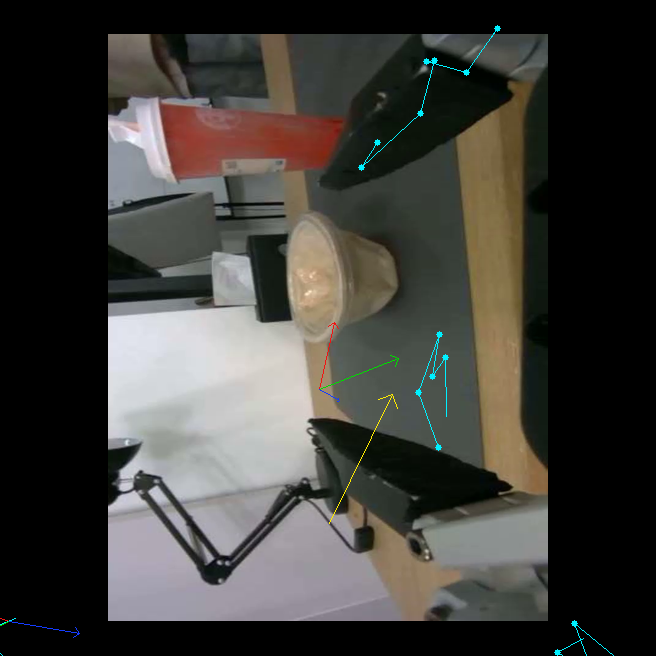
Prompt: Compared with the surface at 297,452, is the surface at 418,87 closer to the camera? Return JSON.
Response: {"estimate": true}

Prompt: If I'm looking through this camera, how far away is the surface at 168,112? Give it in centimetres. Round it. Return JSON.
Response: {"estimate_cm": 32}

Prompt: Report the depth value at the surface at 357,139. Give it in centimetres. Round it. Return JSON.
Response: {"estimate_cm": 10}

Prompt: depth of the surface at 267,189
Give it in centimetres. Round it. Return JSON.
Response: {"estimate_cm": 279}

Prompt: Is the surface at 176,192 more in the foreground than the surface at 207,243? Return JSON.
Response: {"estimate": false}

